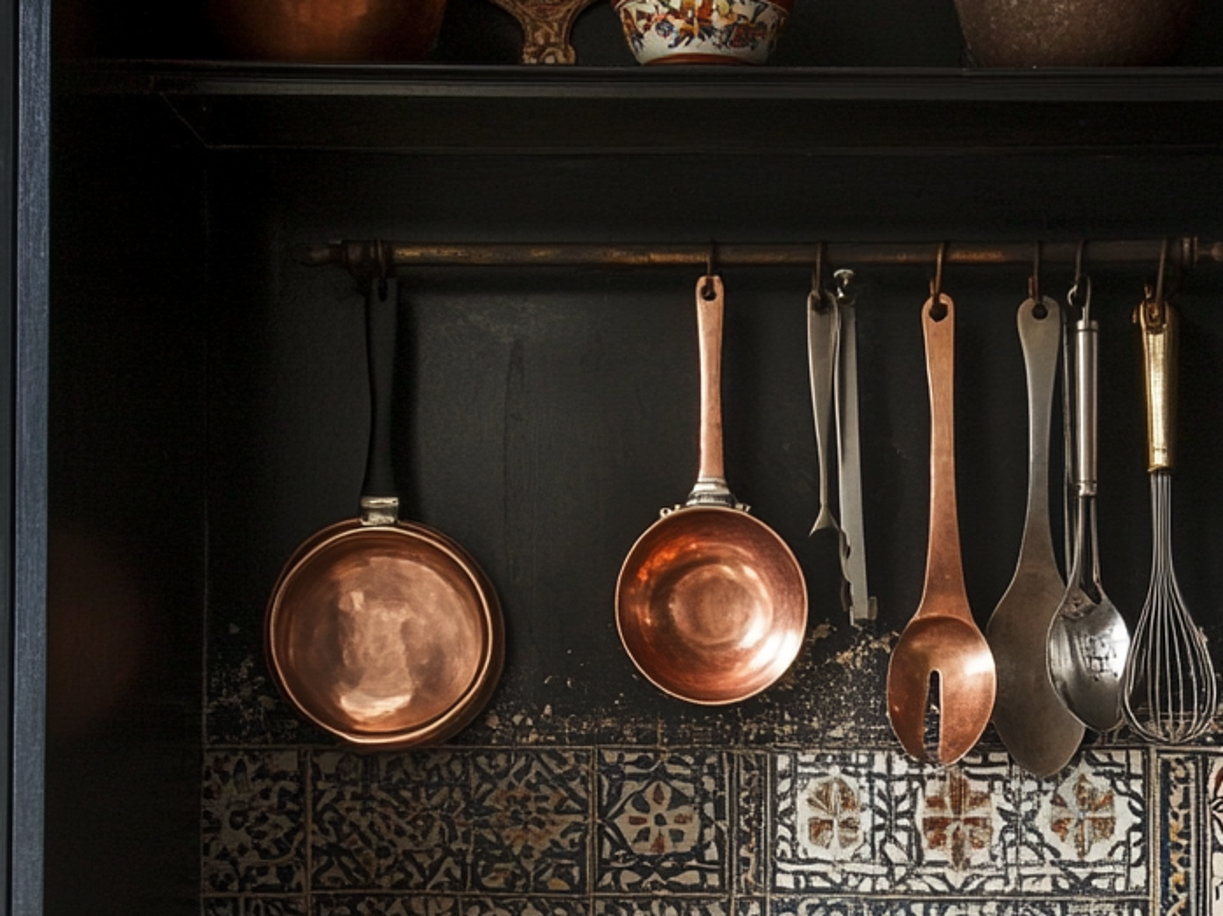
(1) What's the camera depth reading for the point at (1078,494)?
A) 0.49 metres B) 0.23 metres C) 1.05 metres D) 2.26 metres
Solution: D
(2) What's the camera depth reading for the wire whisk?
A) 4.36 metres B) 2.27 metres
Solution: B
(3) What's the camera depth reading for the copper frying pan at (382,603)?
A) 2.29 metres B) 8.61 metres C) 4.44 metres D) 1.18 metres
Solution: A
